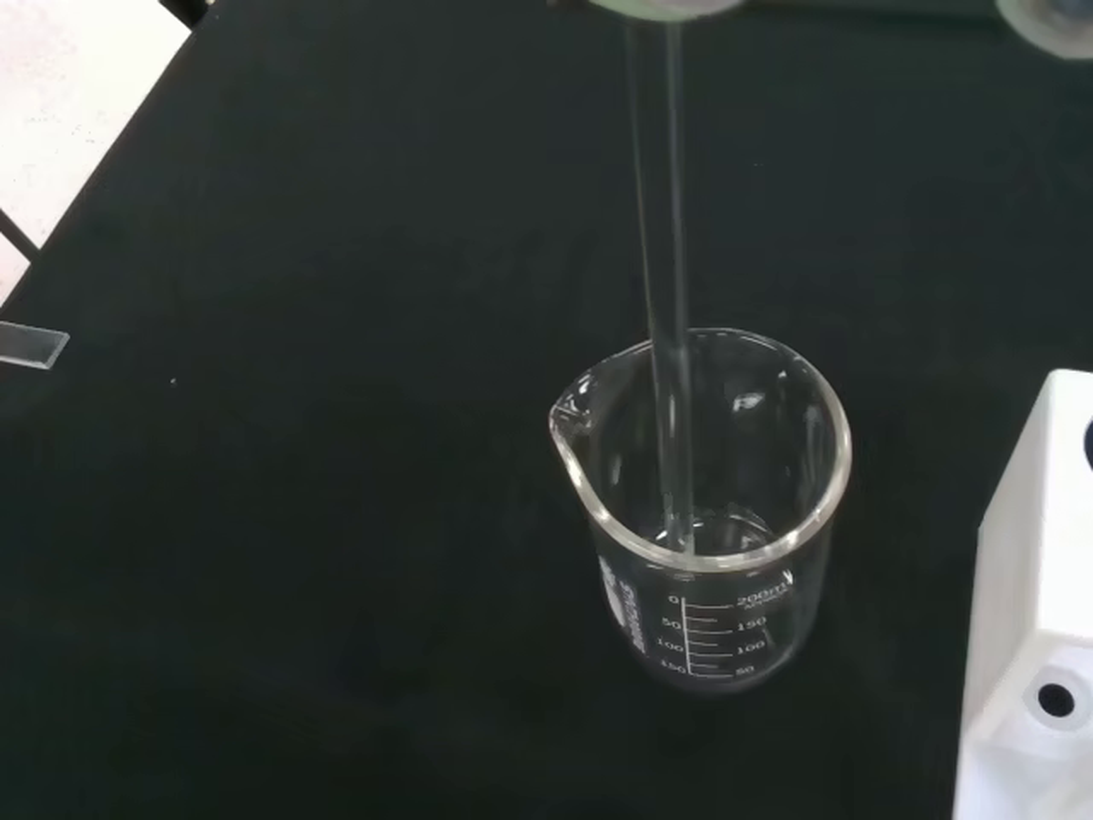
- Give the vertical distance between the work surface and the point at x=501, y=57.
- About 0 mm.
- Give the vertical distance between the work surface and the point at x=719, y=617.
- About 64 mm.
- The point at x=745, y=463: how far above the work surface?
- About 53 mm.
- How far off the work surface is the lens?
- About 314 mm.
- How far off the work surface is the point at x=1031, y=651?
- About 73 mm.
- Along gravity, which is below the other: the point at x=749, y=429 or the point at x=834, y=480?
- The point at x=749, y=429.
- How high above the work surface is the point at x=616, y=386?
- About 89 mm.
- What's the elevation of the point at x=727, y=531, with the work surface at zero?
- About 17 mm.
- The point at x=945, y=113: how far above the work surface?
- About 0 mm.
